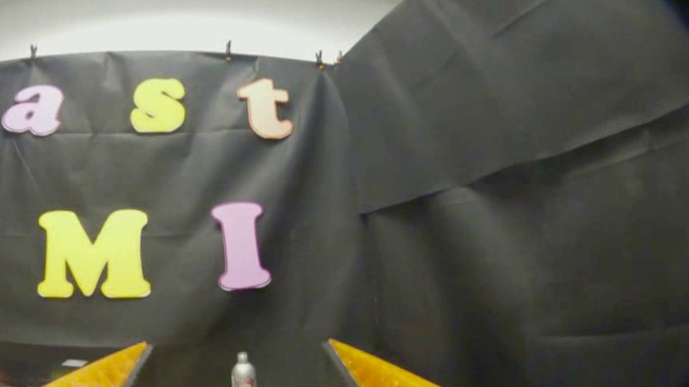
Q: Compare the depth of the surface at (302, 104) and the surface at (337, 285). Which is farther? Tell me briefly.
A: The surface at (302, 104) is the more distant one.
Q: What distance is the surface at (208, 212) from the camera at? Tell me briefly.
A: About 1.055 m from the camera.
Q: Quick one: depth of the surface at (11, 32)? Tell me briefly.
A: That's 0.931 m.
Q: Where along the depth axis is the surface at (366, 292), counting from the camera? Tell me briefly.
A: The surface at (366, 292) sits about 1.217 m away.
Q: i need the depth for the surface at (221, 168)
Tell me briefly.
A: 1.111 m.
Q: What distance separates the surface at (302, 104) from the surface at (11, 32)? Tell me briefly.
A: Estimated: 1.676 m.
